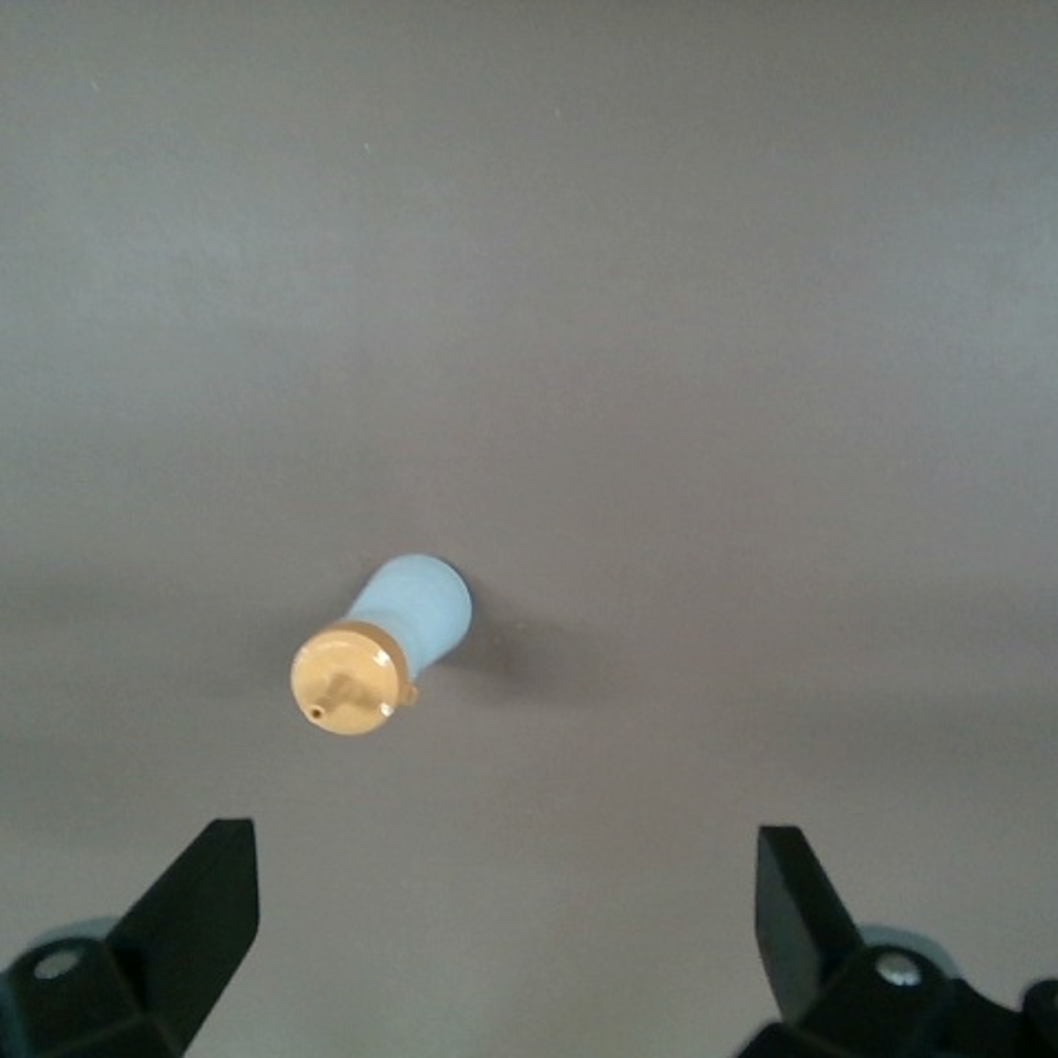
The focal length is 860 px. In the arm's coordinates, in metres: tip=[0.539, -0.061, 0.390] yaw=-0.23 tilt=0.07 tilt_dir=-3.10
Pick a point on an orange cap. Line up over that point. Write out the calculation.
Orange cap: at (347, 684)
Spot straight below the gripper: (590, 542)
Offset right in the image ≈ -0.111 m
Offset up in the image ≈ -0.044 m
Image right, in the arm's axes = (cos(yaw), sin(yaw)) = (cos(-0.23), sin(-0.23)) = (0.974, -0.228)
Image up, in the arm's axes = (-sin(yaw), cos(yaw)) = (0.228, 0.974)
Move = offset right × image right + offset up × image up = -0.111 × (0.974, -0.228) + (-0.044) × (0.228, 0.974) = (-0.118, -0.018) m
New position = tip + move = (0.539, -0.061) + (-0.118, -0.018) = (0.421, -0.079) m
Length of the move = √((-0.118)² + (-0.018)²) = 0.119 m
Lined up already (within 0.02 m)? 0.119 ≥ 0.02, so no
